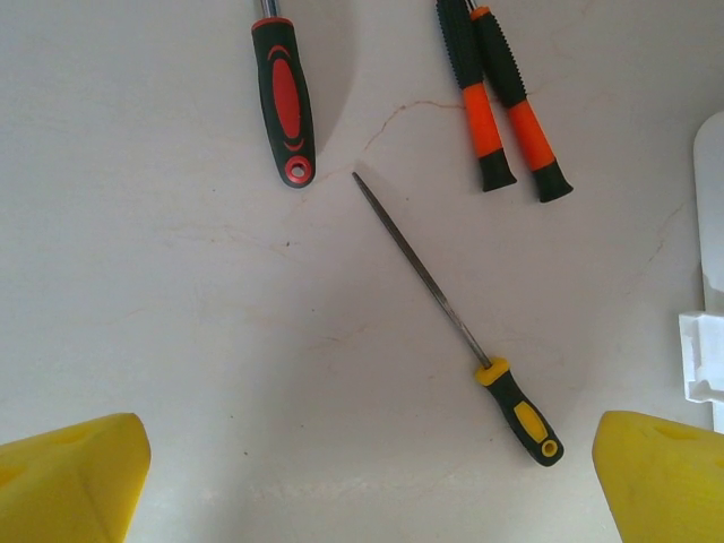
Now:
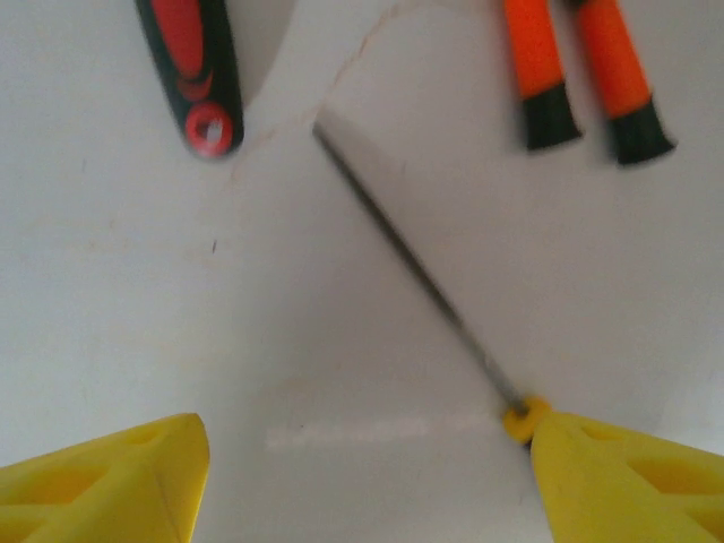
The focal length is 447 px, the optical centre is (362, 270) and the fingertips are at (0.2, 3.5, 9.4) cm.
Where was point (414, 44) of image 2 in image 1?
[414, 126]
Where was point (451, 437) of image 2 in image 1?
[440, 385]
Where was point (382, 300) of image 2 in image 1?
[393, 284]
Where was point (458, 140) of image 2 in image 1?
[441, 183]
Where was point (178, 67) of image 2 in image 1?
[286, 133]
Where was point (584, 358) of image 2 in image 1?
[528, 331]
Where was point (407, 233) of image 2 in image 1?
[409, 240]
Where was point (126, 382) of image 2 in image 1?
[222, 333]
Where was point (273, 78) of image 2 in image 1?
[330, 143]
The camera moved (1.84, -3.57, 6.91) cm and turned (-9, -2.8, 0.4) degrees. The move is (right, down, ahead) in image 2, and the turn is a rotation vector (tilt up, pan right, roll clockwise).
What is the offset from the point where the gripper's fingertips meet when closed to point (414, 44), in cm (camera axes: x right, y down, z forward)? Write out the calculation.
In image 1: (414, 126)
Lens distortion: small
With the camera's turn undone = (414, 126) rotated by (9, 2.8, -0.4) degrees = (439, 42)
Parallax in x = 439 - 414 = 25 px
Pixels from centre = 439 - 362 = 77 px
Depth = (focal length * move right - pixels from centre * move ahead) / parallax = (447 * 1.84 - 77 * 6.91) / 25 = (822.48 - 532.07) / 25 = 290.41 / 25 = 11.6 cm
Right of the camera = (x - centre x) * depth / focal length = (414 - 362) * 11.6 / 447 = 1.3 cm
Down from the camera = (y - centre y) * depth / focal length = (44 - 270) * 11.6 / 447 = -5.9 cm
From the fingertips = (right, down, depth) - fingertips = (1.3, -5.9, 11.6) - (0.2, 3.5, 9.4) = (1.1, -9.4, 2.2) cm
Is that point where the fingertips would close? no
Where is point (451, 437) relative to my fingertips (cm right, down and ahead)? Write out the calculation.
In image 1: (440, 385)
Lens distortion: small
With the camera's turn undone = (440, 385) rotated by (9, 2.8, -0.4) degrees = (461, 313)
Parallax in y = 313 - 437 = -124 px
Pixels from centre = 313 - 270 = 43 px
Depth = (focal length * move down - pixels from centre * move ahead) / parallax = (447 * (-3.57) - 43 * 6.91) / (-124) = (-1595.79 - 297.13) / (-124) = -1892.92 / (-124) = 15.3 cm
Right of the camera = (x - centre x) * depth / focal length = (451 - 362) * 15.3 / 447 = 3.0 cm
Down from the camera = (y - centre y) * depth / focal length = (437 - 270) * 15.3 / 447 = 5.7 cm
From the fingertips = (right, down, depth) - fingertips = (3.0, 5.7, 15.3) - (0.2, 3.5, 9.4) = (2.8, 2.2, 5.9) cm
Is that point where the fingertips would close? no
